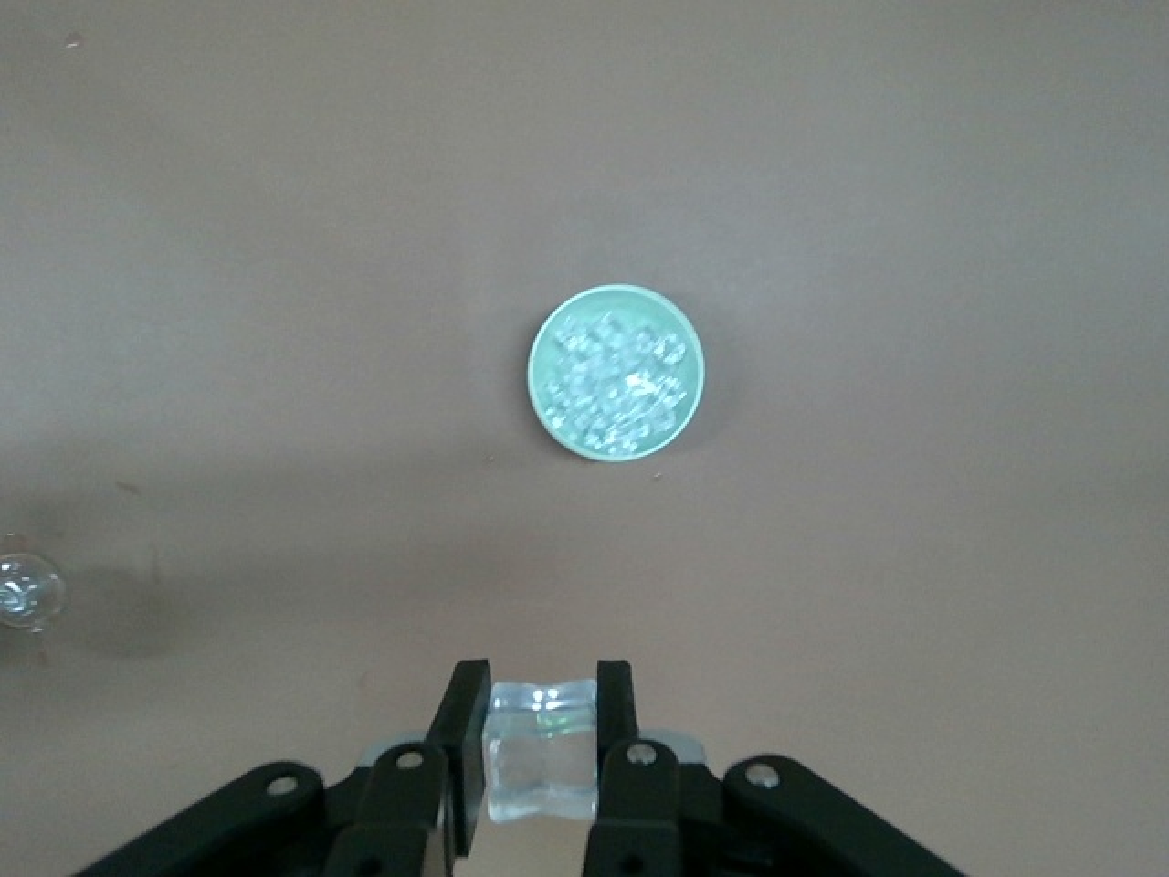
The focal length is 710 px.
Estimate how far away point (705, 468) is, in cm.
60.7
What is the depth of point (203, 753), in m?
0.628
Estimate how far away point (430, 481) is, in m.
0.601
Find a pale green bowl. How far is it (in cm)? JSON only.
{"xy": [634, 306], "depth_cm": 55.8}
